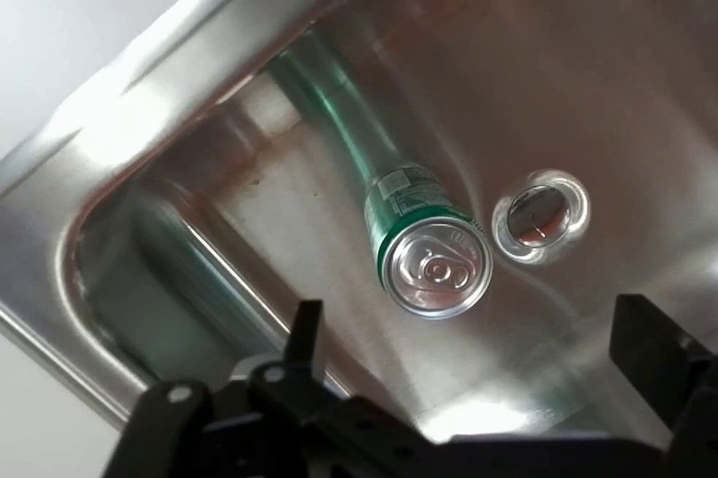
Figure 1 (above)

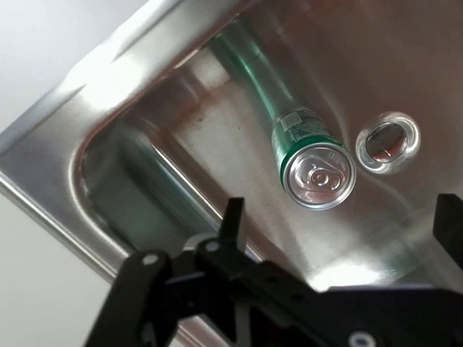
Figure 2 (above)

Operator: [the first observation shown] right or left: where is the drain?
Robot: right
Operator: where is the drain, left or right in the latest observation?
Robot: right
